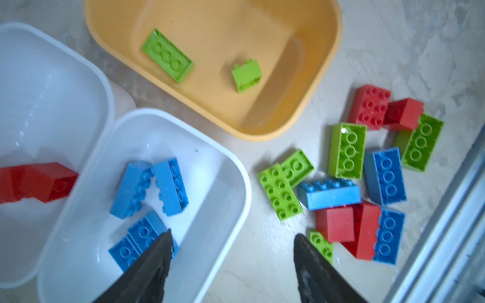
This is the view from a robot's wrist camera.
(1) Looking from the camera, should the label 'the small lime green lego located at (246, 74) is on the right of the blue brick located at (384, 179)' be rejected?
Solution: Yes
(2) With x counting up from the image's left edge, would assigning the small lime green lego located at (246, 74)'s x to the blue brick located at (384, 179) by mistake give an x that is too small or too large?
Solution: Too small
